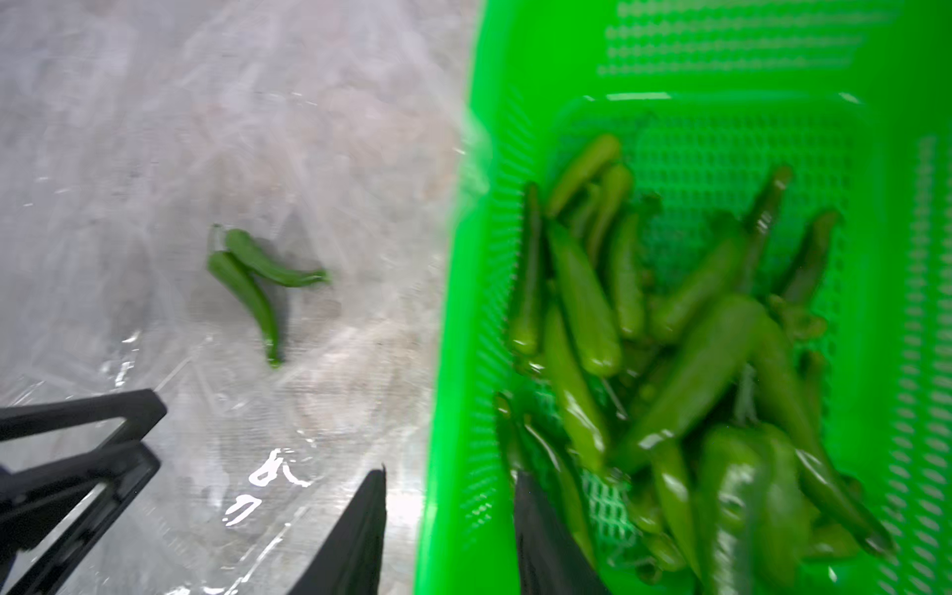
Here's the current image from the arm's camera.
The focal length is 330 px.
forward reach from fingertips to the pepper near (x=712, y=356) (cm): 5.7
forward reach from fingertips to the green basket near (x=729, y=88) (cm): 18.7
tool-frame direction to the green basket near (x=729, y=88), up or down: up
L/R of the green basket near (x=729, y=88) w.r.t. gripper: right
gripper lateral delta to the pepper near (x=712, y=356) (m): 0.109 right
